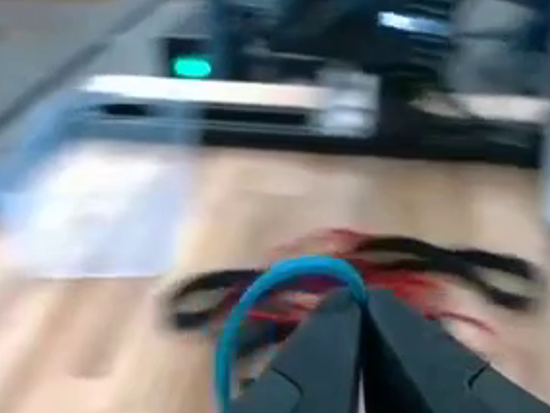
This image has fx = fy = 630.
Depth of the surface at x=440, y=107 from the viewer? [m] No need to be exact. 0.69
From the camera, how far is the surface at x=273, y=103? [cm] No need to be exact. 73
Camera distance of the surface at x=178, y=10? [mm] 4149
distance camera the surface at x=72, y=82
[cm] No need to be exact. 316
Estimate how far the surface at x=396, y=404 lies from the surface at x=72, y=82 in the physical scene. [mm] 3310
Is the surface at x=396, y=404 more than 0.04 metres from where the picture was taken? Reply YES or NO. YES.
